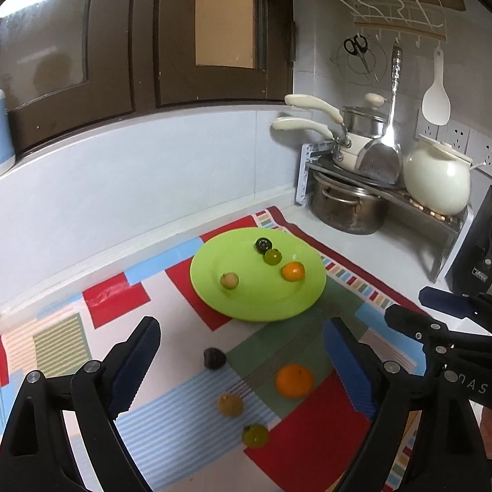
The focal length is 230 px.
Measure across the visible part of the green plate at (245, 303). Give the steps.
True size: about 22.1 cm
Edge pixels: (190, 265), (325, 284)
Size in the image = sqrt((325 - 190)^2 + (284 - 265)^2) = 136 px
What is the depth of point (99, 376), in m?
0.062
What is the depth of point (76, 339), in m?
0.274
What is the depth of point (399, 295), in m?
0.346
